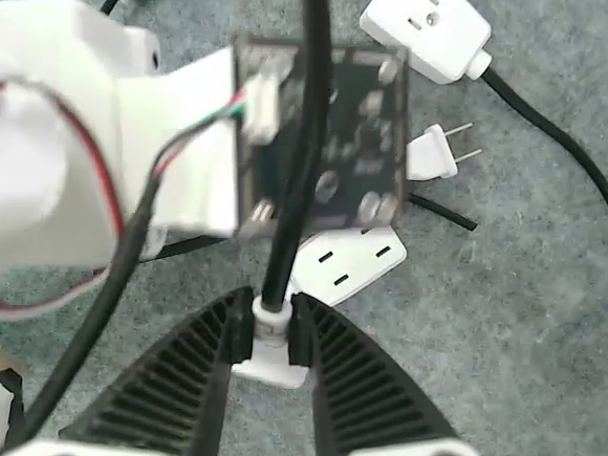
1. Any idea how far the outlet socket near 355,258 is from the loose two-prong plug near 434,153 in inches? Format: JSON
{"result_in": 2.2}
2. Any idea how far the spot at 448,294 is from the spot at 175,430 in inches? Format: JSON
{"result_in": 6.7}
3. Any idea how far the spot at 468,126 is from the spot at 578,68 in inches? Format: JSON
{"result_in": 2.2}
4. Any idea how far the spot at 588,426 is from the spot at 519,195 in inches? Format: JSON
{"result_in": 4.6}
5. How far from the camera would you say the outlet socket near 355,258 is in inches? Format: JSON
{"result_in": 8.0}
